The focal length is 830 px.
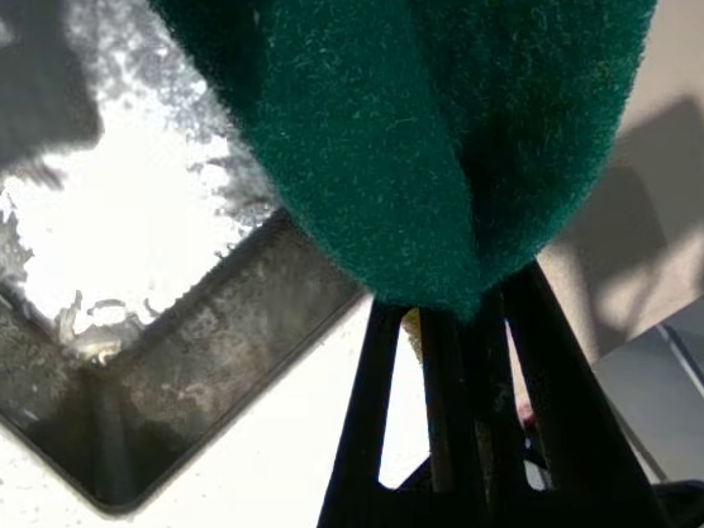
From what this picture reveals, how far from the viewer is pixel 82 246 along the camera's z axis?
2.020 feet

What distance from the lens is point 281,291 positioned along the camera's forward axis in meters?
0.545

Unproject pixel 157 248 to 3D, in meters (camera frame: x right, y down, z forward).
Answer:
(-0.146, -0.011, 0.631)

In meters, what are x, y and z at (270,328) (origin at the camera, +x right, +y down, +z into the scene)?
(-0.049, 0.039, 0.500)

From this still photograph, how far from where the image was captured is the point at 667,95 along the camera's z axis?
1.689 feet

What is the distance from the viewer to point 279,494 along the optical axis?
0.446 metres

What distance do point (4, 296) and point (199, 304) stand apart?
0.135 metres

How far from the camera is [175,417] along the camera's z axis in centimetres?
48.6

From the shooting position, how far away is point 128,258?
62.5 centimetres

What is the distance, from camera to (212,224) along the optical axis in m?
0.640

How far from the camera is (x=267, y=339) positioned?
19.20 inches

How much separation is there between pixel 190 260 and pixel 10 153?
0.146 m

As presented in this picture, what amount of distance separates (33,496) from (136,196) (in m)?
0.271

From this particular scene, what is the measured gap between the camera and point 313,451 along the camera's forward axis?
1.471 feet

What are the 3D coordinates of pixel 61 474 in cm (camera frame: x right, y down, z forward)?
(-14.4, 10.4, 41.5)

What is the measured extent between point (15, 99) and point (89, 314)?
16.2 cm
